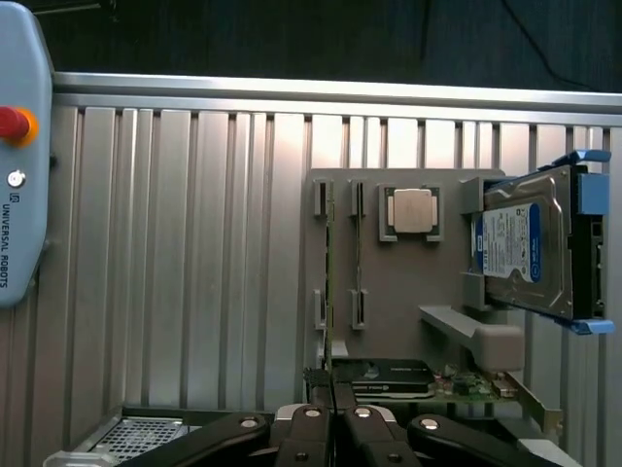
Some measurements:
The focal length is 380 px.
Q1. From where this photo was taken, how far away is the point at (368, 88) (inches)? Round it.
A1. 16

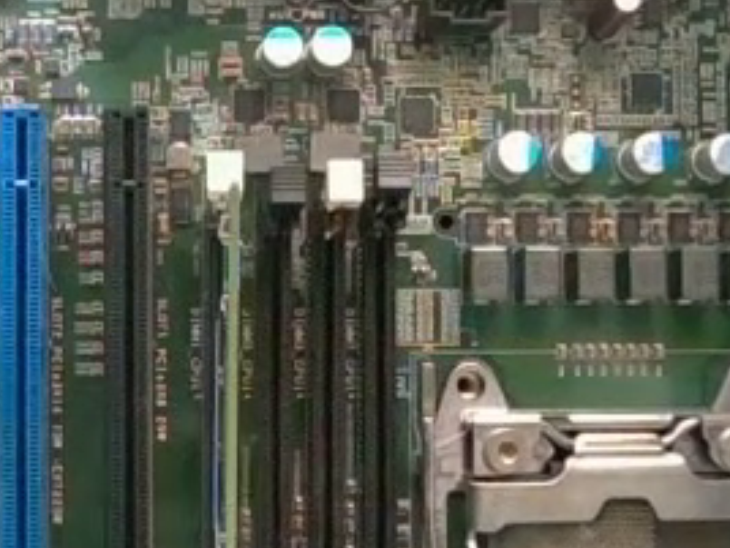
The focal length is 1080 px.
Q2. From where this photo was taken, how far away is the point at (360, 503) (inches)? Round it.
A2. 8

